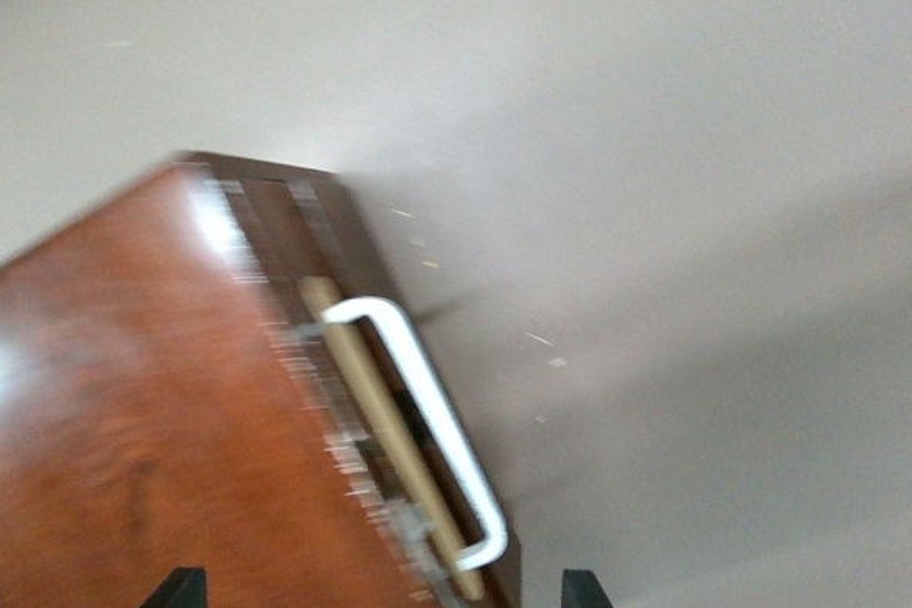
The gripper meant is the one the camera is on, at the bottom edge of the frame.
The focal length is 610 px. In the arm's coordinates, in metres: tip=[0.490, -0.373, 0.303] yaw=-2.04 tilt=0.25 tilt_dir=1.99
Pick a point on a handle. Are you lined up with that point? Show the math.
Handle: pixel (390, 318)
Where the gripper would land: (476, 323)
Error right in the picture ~ -0.038 m
Error up in the picture ~ 0.031 m
Picture right, in the arm's axes = (cos(yaw), sin(yaw)) = (cos(-2.04), sin(-2.04)) = (-0.452, -0.892)
Picture up, in the arm's axes = (-sin(yaw), cos(yaw)) = (0.892, -0.452)
Move = error right * picture right + error up * picture up = -0.038 * (-0.452, -0.892) + 0.031 * (0.892, -0.452) = (0.045, 0.020) m
Target = tip + move = (0.490, -0.373) + (0.045, 0.020) = (0.535, -0.353) m
Length of the move = sqrt(0.045**2 + 0.020**2) = 0.049 m
Lined up (within 0.02 m)? 0.049 >= 0.02, so no
